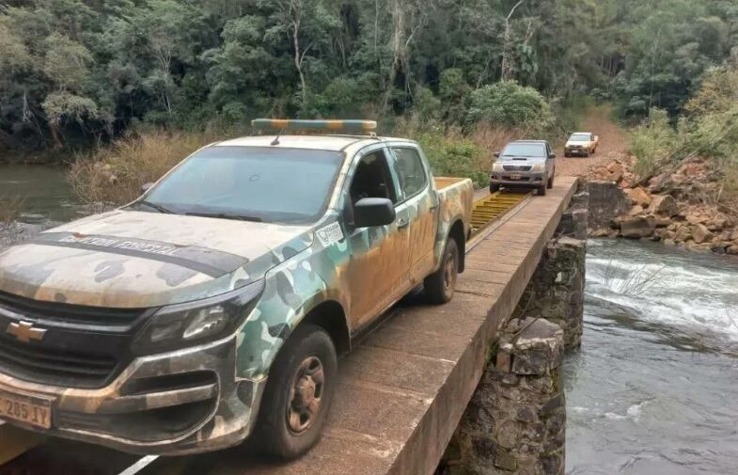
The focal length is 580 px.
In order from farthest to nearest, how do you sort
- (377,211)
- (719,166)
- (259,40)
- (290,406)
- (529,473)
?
(259,40) > (719,166) > (529,473) > (377,211) > (290,406)

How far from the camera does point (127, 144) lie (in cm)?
1898

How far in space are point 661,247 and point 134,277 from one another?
2422 centimetres

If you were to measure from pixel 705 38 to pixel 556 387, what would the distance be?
58.5m

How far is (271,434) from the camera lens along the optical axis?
299 cm

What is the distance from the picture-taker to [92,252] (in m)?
2.92

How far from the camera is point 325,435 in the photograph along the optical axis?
3594 millimetres

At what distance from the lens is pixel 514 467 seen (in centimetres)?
578

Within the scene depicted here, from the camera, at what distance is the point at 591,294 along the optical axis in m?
17.6

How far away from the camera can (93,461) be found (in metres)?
3.40

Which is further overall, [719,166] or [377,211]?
[719,166]

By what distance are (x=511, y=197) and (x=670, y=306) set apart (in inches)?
209

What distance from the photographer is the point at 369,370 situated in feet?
15.1

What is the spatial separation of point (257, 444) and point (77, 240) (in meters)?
1.44

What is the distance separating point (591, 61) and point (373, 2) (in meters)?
30.1

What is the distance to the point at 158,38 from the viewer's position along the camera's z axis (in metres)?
41.2

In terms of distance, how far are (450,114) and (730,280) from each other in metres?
22.8

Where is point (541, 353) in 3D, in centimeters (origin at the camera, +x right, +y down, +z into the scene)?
(168, 112, 565)

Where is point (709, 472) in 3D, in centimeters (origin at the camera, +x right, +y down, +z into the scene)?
(510, 352, 874)

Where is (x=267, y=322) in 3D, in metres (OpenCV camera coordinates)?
(-0.49, 0.41, 2.81)

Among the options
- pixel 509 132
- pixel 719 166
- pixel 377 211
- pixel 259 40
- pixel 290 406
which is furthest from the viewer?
pixel 259 40

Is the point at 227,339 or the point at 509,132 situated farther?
the point at 509,132
